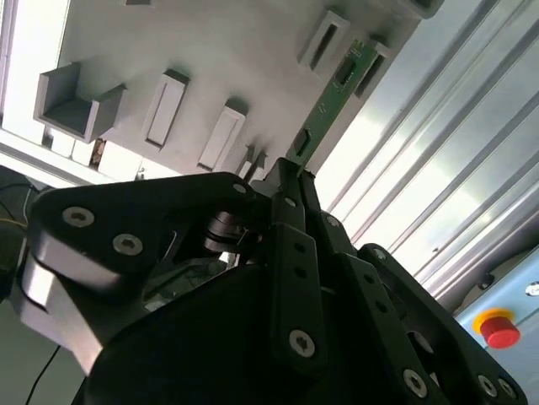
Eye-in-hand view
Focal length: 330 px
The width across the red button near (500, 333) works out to 1 in.
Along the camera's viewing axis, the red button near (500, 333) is 12 in out.
